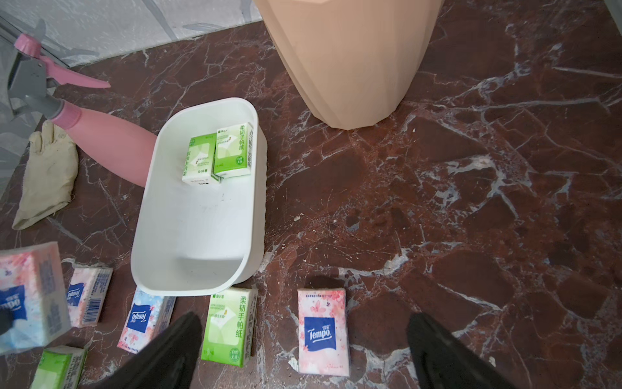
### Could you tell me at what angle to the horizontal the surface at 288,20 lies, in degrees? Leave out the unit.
86

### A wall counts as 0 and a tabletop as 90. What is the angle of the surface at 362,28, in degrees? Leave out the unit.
8

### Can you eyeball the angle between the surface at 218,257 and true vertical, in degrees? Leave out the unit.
89

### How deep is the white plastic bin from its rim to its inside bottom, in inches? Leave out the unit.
2.4

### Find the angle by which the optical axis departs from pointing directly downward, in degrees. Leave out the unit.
23

